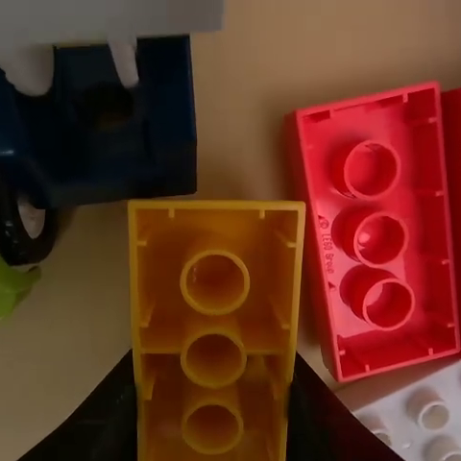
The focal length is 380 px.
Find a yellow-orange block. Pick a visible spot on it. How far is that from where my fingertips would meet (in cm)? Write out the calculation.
Where the fingertips would meet: at (208, 370), depth ≈ 9.5 cm
Yellow-orange block: at (213, 321), depth ≈ 7.6 cm
Forward = object depth - fingertip depth = 7.6 - 9.5 = -1.9 cm
Right of the fingertips ≈ 0.1 cm
Down from the fingertips ≈ -1.7 cm
Distance = √(forward² + right² + down²) = √((-1.9)² + 0.1² + (-1.7)²) = 2.6 cm
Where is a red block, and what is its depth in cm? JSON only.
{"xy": [380, 231], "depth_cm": 9.1}
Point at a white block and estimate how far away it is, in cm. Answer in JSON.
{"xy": [427, 415], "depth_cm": 9.8}
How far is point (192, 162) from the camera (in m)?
0.07
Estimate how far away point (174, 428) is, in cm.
8.1
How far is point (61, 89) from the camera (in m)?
0.07
